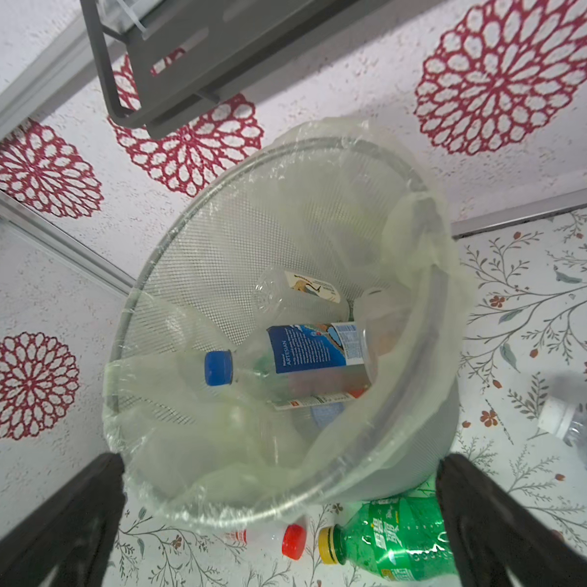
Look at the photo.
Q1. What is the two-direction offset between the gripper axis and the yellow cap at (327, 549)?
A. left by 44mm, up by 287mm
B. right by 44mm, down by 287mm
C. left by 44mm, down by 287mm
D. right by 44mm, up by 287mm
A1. B.

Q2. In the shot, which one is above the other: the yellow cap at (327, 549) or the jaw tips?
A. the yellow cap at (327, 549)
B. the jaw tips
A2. B.

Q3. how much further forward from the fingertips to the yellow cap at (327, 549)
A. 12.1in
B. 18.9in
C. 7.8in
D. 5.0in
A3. D.

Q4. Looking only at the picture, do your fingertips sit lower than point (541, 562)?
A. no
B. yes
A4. A.

